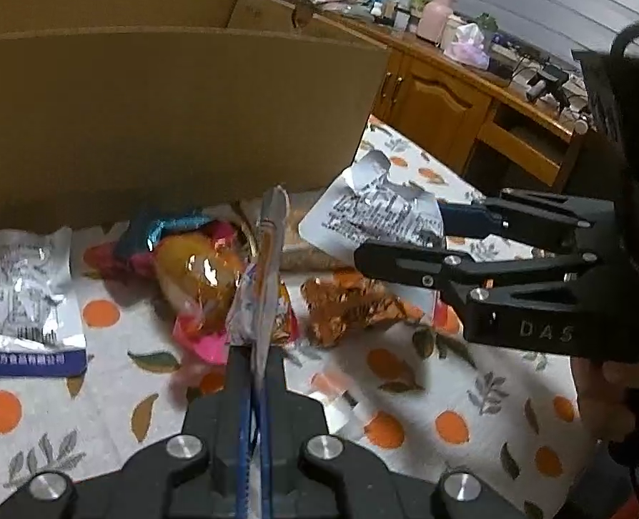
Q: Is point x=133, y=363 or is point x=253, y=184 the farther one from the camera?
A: point x=253, y=184
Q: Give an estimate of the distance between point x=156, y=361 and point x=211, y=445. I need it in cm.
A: 12.1 cm
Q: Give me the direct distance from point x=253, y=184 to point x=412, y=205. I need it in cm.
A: 12.8 cm
